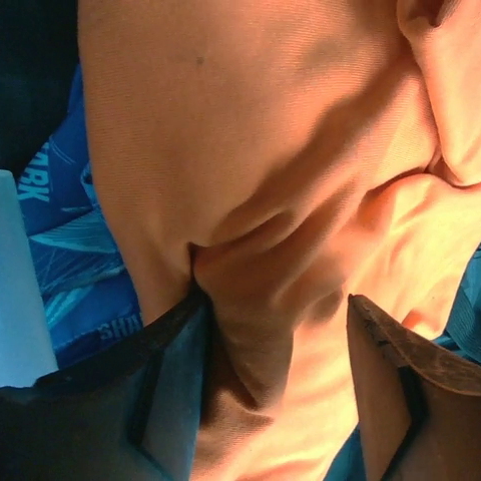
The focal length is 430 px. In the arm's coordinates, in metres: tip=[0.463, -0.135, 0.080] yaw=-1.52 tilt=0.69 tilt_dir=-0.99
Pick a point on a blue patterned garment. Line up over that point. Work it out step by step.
Blue patterned garment: at (83, 278)
Spot straight below the gripper: (277, 295)
Gap right in the picture ~ -0.054 m
Gap up in the picture ~ 0.011 m
Picture right, in the arm's axes = (cos(yaw), sin(yaw)) = (cos(-1.52), sin(-1.52)) = (0.051, -0.999)
Picture up, in the arm's axes = (-sin(yaw), cos(yaw)) = (0.999, 0.051)
Move = gap right * picture right + gap up * picture up = -0.054 * (0.051, -0.999) + 0.011 * (0.999, 0.051) = (0.008, 0.055) m
Goal = tip + move = (0.463, -0.135) + (0.008, 0.055) = (0.471, -0.080) m
Distance to move = sqrt(0.008**2 + 0.055**2) = 0.056 m
Already lined up (within 0.02 m)? 0.056 >= 0.02, so no
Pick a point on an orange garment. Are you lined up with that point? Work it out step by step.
Orange garment: at (313, 127)
Spot straight below the gripper: (277, 295)
Gap right in the picture ~ 0.001 m
Gap up in the picture ~ 0.061 m
Picture right, in the arm's axes = (cos(yaw), sin(yaw)) = (cos(-1.52), sin(-1.52)) = (0.051, -0.999)
Picture up, in the arm's axes = (-sin(yaw), cos(yaw)) = (0.999, 0.051)
Move = gap right * picture right + gap up * picture up = 0.001 * (0.051, -0.999) + 0.061 * (0.999, 0.051) = (0.061, 0.002) m
Goal = tip + move = (0.463, -0.135) + (0.061, 0.002) = (0.524, -0.133) m
Distance to move = sqrt(0.061**2 + 0.002**2) = 0.061 m
Lined up (within 0.02 m)? 0.061 >= 0.02, so no
